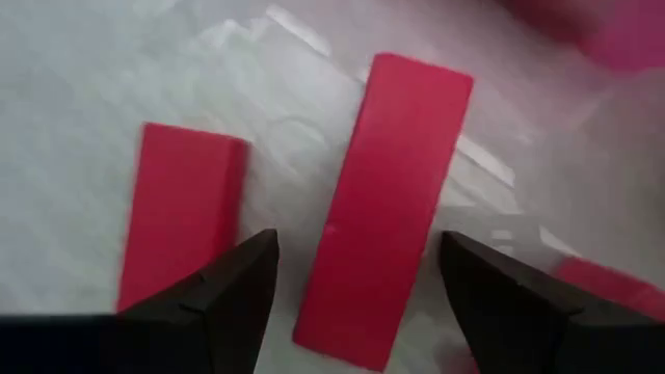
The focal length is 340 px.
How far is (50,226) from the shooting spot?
124 millimetres

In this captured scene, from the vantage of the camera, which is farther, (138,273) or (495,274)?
(138,273)

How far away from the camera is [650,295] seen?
79 mm

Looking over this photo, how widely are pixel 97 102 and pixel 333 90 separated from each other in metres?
0.087

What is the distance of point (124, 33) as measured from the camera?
121 millimetres

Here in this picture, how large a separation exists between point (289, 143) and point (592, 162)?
99 mm

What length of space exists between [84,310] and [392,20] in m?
0.152

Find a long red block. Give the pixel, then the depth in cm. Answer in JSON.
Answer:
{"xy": [387, 203], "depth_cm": 9.5}

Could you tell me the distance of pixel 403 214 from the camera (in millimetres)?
94

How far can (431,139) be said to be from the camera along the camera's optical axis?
93 mm

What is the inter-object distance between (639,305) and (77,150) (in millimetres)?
178

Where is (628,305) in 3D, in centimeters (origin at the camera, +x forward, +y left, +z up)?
(8.0, -7.1, -2.8)

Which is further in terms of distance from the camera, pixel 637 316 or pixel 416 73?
pixel 416 73

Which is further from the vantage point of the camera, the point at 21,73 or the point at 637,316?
the point at 21,73

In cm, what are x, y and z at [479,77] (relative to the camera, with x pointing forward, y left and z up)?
(11.0, -4.9, 3.6)

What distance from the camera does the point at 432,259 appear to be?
0.112 m

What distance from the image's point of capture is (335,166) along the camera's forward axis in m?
0.115

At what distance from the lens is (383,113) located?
0.094 metres
